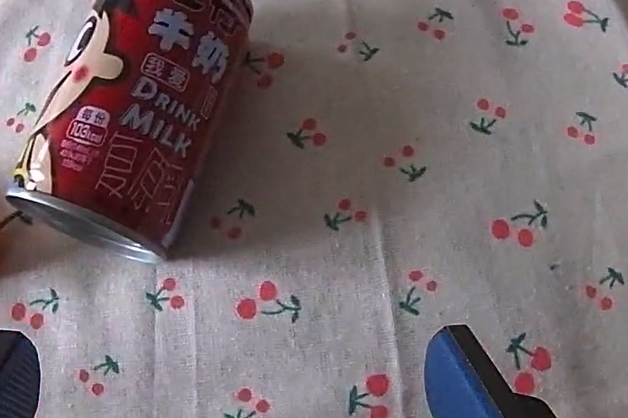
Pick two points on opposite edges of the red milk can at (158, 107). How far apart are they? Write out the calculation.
Physical size ≈ 4.7 cm
Opposite edges: (64, 65), (214, 132)
Apparent size = √((214 - 64)² + (132 - 65)²) = 164 px
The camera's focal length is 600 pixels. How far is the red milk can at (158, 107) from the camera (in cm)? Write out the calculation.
Distance from the camera = focal length · physical size / apparent size = 600 · 4.7 / 164 = 17.2 cm
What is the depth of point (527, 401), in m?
0.082
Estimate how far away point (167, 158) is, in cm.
16.0
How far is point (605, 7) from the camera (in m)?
0.188
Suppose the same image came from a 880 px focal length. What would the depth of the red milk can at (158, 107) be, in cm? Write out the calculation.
Distance from the camera = focal length · physical size / apparent size = 880 · 4.7 / 164 = 25.2 cm
